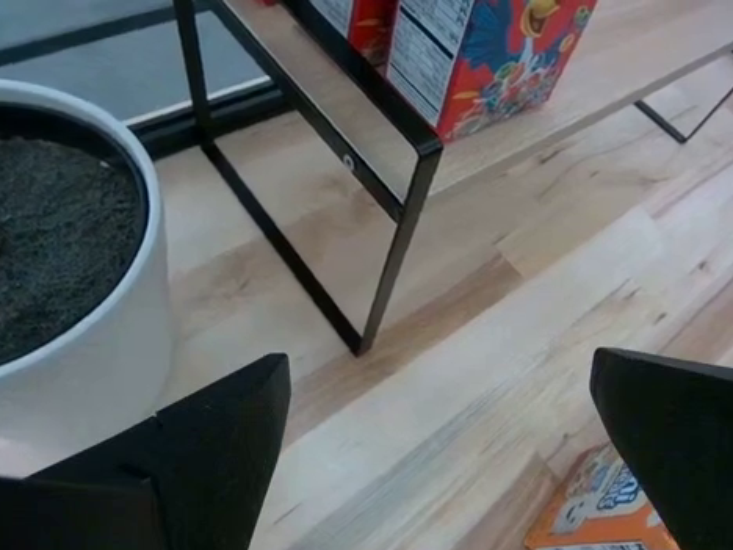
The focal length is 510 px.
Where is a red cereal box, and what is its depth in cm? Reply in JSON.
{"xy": [480, 52], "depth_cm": 18.3}
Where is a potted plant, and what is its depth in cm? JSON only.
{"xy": [7, 300], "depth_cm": 17.9}
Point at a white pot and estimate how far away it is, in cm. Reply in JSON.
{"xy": [77, 390], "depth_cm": 18.9}
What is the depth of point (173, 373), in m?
0.297
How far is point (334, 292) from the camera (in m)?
0.342
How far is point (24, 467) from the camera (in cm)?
25.8
